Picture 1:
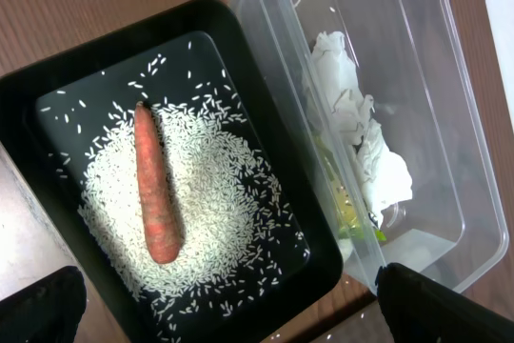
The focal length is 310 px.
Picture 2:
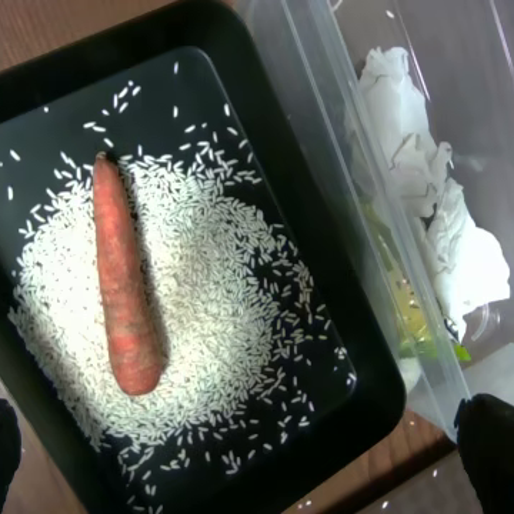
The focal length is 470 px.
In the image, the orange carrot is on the left.
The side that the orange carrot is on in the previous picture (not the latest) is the left.
